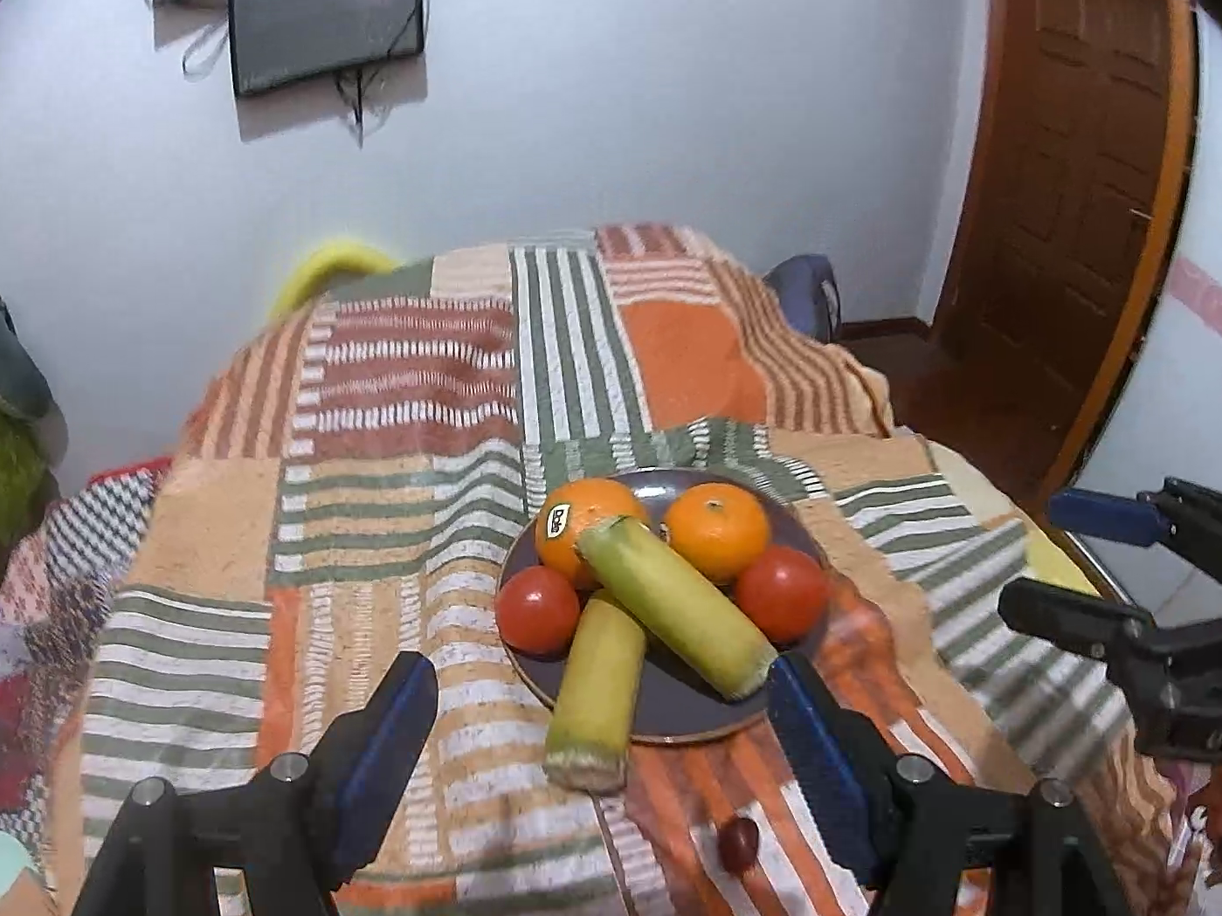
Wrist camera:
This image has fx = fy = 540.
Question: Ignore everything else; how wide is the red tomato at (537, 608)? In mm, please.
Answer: 43 millimeters

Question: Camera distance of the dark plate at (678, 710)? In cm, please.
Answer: 25.5 centimeters

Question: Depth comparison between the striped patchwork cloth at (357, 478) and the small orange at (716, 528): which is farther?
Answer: The striped patchwork cloth

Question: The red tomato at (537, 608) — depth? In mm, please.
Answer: 267 millimeters

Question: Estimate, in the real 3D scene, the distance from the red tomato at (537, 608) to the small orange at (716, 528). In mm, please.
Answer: 106 millimeters

